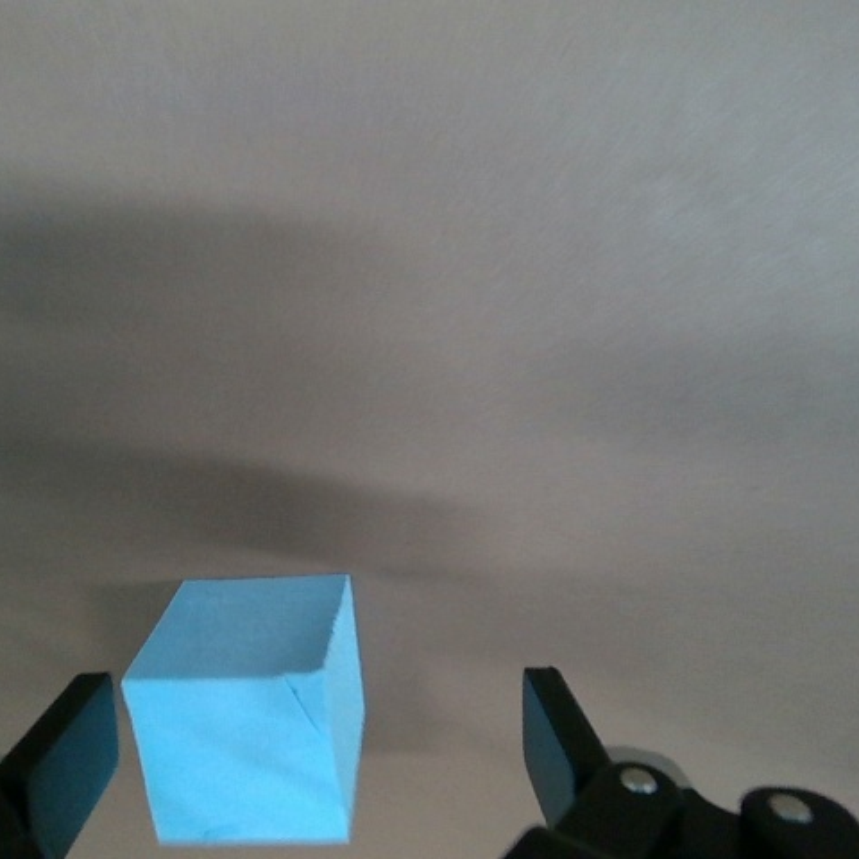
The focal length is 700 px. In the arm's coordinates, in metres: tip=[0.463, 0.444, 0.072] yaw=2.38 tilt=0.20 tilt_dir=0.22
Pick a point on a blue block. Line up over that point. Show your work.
Blue block: pixel (244, 680)
Where the gripper would land: (356, 546)
Offset right in the image ≈ -0.022 m
Offset up in the image ≈ -0.009 m
Image right, in the arm's axes = (cos(yaw), sin(yaw)) = (cos(2.38), sin(2.38)) = (-0.724, 0.690)
Image up, in the arm's axes = (-sin(yaw), cos(yaw)) = (-0.690, -0.724)
Move = offset right × image right + offset up × image up = -0.022 × (-0.724, 0.690) + (-0.009) × (-0.690, -0.724) = (0.022, -0.009) m
Target = tip + move = (0.463, 0.444) + (0.022, -0.009) = (0.485, 0.435) m
Length of the move = √(0.022² + (-0.009)²) = 0.024 m
Lined up to begin with (within 0.02 m)? 0.024 ≥ 0.02, so no
